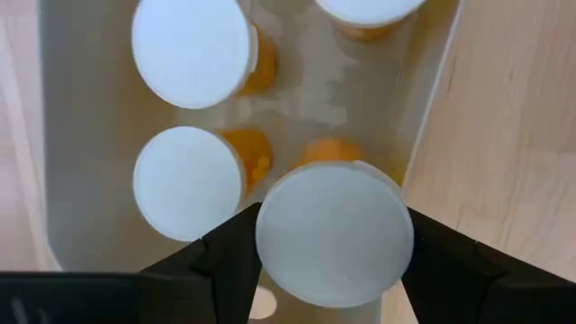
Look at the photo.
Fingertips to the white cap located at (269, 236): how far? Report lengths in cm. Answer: 3.2
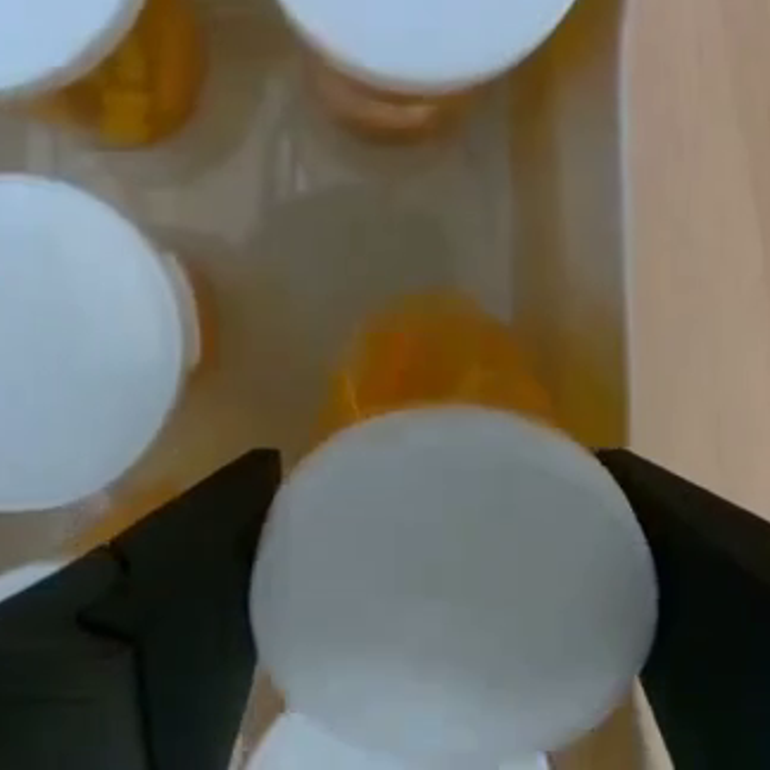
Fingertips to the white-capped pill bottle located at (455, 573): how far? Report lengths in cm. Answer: 3.3
